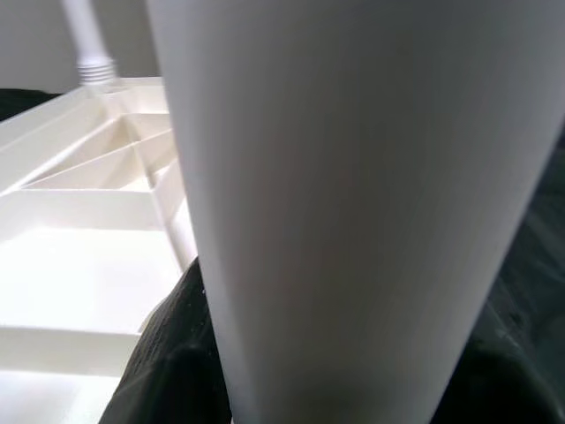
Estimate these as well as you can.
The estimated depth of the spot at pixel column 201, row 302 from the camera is six centimetres.
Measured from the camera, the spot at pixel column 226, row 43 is four centimetres away.
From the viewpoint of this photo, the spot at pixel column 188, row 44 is five centimetres away.
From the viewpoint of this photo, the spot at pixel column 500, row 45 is four centimetres away.
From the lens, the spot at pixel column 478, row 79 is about four centimetres away.
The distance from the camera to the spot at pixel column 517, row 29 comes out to four centimetres.
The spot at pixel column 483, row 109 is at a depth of four centimetres.
